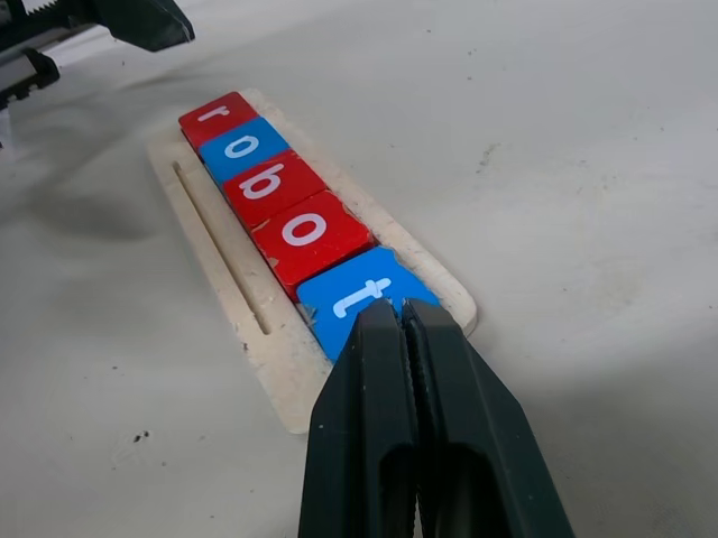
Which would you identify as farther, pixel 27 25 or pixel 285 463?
pixel 27 25

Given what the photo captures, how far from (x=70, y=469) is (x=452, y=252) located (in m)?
0.12

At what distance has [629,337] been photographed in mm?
108

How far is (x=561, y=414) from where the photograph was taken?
101 millimetres

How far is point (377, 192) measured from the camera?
6.31 inches

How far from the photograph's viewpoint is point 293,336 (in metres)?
0.12

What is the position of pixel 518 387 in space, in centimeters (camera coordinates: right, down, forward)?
(3.9, 2.8, 10.6)

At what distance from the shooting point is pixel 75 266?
0.556ft

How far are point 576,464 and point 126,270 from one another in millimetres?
153

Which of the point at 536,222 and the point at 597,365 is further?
the point at 536,222

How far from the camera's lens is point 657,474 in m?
0.09

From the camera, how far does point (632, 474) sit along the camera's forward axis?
0.09m

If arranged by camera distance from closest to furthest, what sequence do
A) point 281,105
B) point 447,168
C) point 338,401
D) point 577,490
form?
point 338,401, point 577,490, point 447,168, point 281,105

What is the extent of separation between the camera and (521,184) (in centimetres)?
14.7

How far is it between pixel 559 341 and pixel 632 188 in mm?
59

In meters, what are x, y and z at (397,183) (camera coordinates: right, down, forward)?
(0.015, -0.031, 0.161)

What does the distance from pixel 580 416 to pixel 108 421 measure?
123 mm

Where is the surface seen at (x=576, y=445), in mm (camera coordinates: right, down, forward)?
(48, 38, 96)

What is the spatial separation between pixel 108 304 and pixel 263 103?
0.12m

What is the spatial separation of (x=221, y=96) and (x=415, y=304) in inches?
7.26

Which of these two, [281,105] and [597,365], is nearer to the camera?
[597,365]

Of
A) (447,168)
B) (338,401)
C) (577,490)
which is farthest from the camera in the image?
(447,168)

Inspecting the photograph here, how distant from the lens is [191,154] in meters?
0.19
